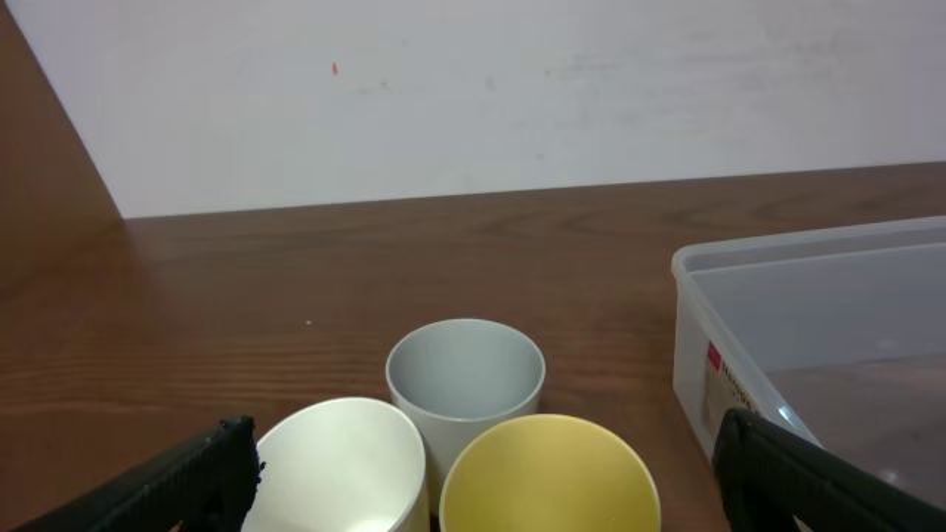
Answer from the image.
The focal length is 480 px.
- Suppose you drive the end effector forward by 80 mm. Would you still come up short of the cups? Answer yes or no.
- Yes
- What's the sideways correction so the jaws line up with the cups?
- Left by 7 mm
